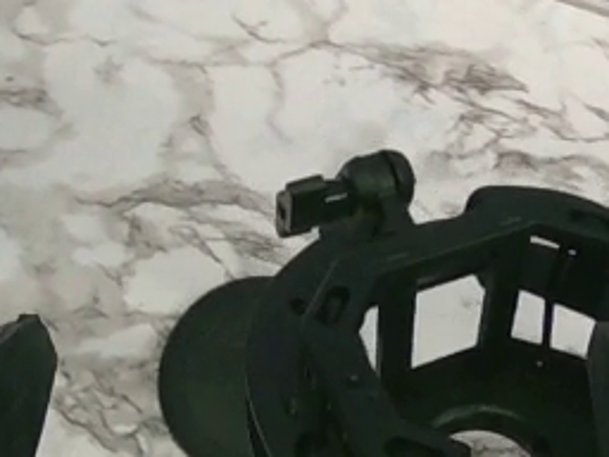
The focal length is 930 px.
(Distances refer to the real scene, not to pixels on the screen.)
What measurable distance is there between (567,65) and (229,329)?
0.911ft

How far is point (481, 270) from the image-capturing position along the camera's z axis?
0.218 m

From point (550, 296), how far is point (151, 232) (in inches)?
12.67

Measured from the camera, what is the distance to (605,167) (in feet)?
1.851

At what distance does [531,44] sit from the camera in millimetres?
588

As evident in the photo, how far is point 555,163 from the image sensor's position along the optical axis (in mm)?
561

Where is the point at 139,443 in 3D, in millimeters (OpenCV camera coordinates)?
(-83, 108, 475)

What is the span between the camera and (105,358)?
0.488 metres

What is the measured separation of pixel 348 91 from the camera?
55.8 centimetres

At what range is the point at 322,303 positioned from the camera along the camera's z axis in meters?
0.197

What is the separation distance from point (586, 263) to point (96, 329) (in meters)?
0.330

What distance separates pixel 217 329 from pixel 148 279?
0.049 metres

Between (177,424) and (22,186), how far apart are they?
0.155 meters

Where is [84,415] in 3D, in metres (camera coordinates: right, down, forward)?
(-0.110, 0.094, 0.477)

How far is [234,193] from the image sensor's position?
0.527 meters

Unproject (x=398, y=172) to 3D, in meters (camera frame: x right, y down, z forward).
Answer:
(0.024, -0.014, 0.235)

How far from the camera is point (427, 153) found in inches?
21.73

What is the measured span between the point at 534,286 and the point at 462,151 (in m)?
0.338
